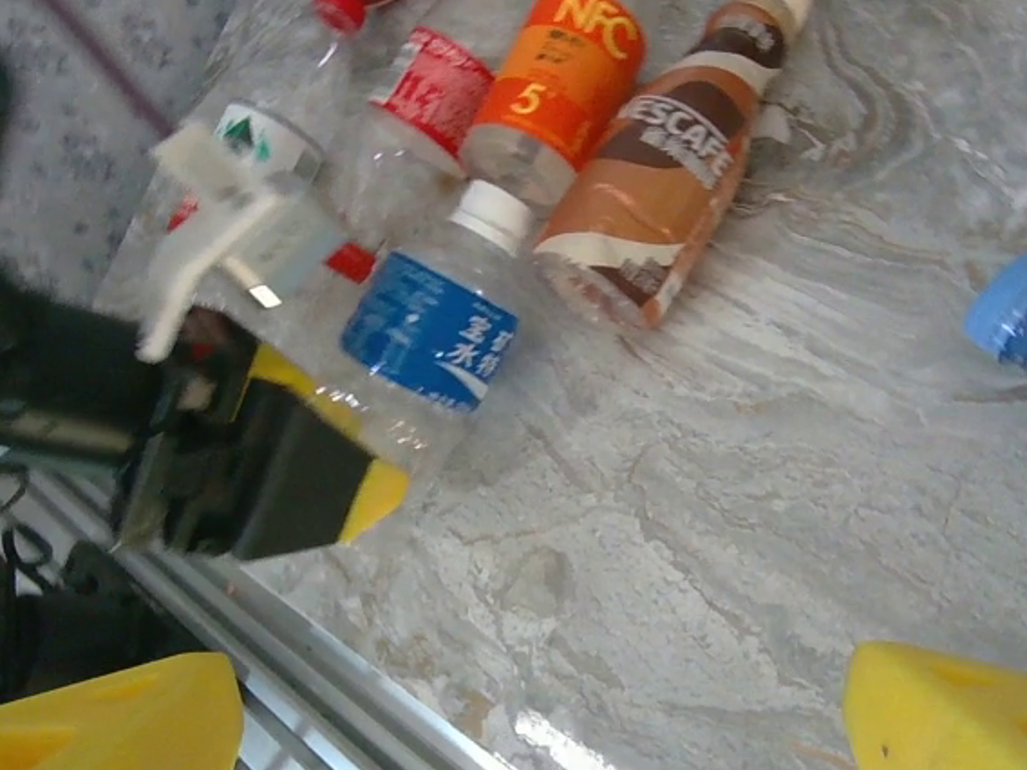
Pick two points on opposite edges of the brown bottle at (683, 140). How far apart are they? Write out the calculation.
Actual size ≈ 5.2 cm
Opposite edges: (627, 105), (740, 176)
Apparent size = √((740 - 627)² + (176 - 105)²) = 133 px
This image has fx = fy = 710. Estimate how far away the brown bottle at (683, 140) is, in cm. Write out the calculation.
Depth = focal length · actual size / apparent size = 710 · 5.2 / 133 = 27.8 cm
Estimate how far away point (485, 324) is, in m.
0.30
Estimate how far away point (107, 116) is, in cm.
61.2
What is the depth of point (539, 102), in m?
0.30
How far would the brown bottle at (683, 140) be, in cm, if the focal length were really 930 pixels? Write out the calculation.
Depth = focal length · actual size / apparent size = 930 · 5.2 / 133 = 36.4 cm
